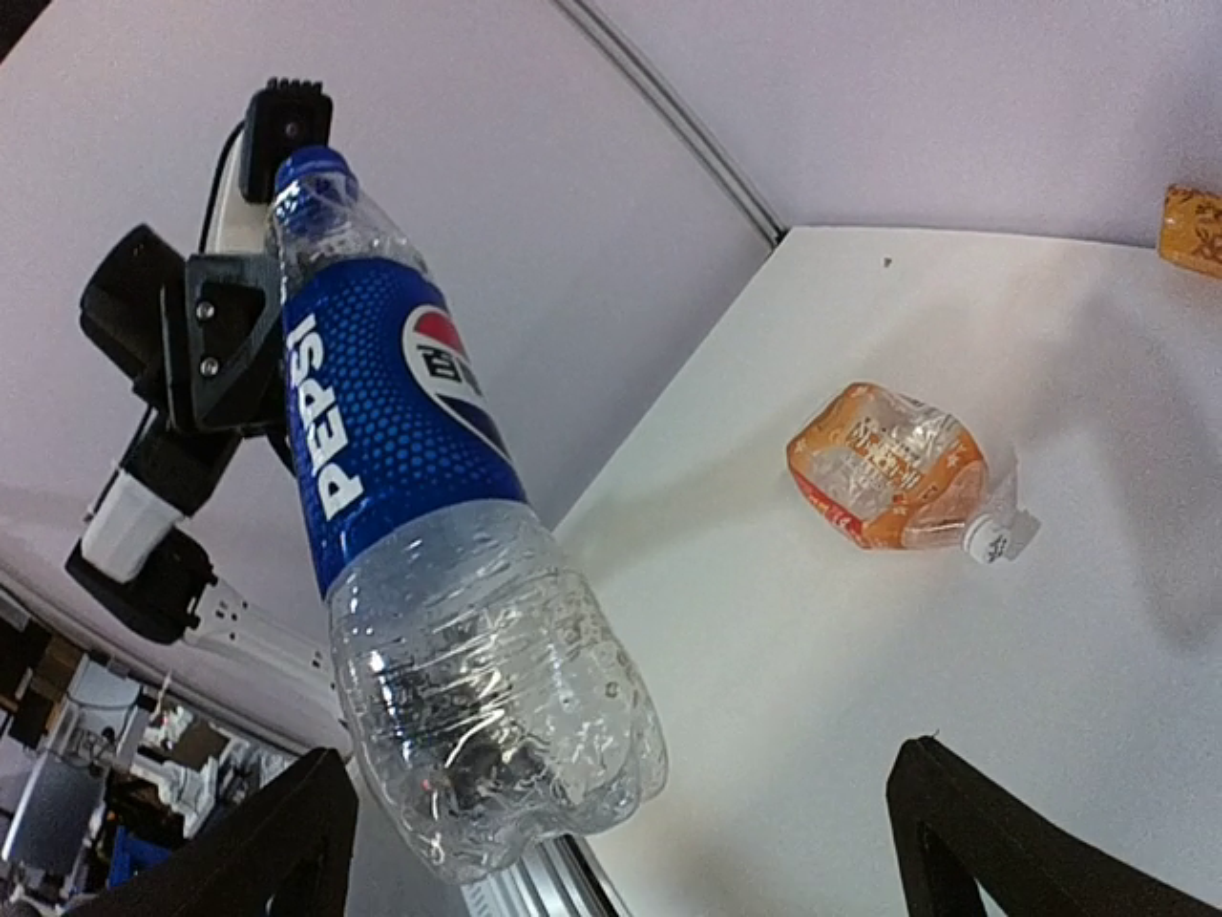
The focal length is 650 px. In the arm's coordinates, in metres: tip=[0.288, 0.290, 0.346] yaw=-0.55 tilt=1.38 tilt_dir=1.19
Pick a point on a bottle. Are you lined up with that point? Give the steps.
Bottle: pixel (499, 707)
Spot straight below the gripper: (1025, 894)
Offset right in the image ≈ -0.017 m
Offset up in the image ≈ 0.016 m
Image right, in the arm's axes = (cos(yaw), sin(yaw)) = (cos(-0.55), sin(-0.55)) = (0.853, -0.523)
Image up, in the arm's axes = (-sin(yaw), cos(yaw)) = (0.523, 0.853)
Move = offset right * image right + offset up * image up = -0.017 * (0.853, -0.523) + 0.016 * (0.523, 0.853) = (-0.006, 0.023) m
Goal = tip + move = (0.288, 0.290) + (-0.006, 0.023) = (0.282, 0.313) m
Length of the move = sqrt((-0.006)^2 + 0.023^2) = 0.024 m
Lined up (within 0.02 m)? 0.024 >= 0.02, so no
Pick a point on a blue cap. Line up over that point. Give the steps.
Blue cap: pixel (312, 161)
Spot straight below the gripper: (1025, 894)
Offset right in the image ≈ -0.040 m
Offset up in the image ≈ 0.180 m
Image right, in the arm's axes = (cos(yaw), sin(yaw)) = (cos(-0.55), sin(-0.55)) = (0.853, -0.523)
Image up, in the arm's axes = (-sin(yaw), cos(yaw)) = (0.523, 0.853)
Move = offset right * image right + offset up * image up = -0.040 * (0.853, -0.523) + 0.180 * (0.523, 0.853) = (0.060, 0.174) m
Goal = tip + move = (0.288, 0.290) + (0.060, 0.174) = (0.348, 0.464) m
Length of the move = sqrt(0.060^2 + 0.174^2) = 0.184 m
Lined up before the move (within 0.02 m)? 0.184 >= 0.02, so no
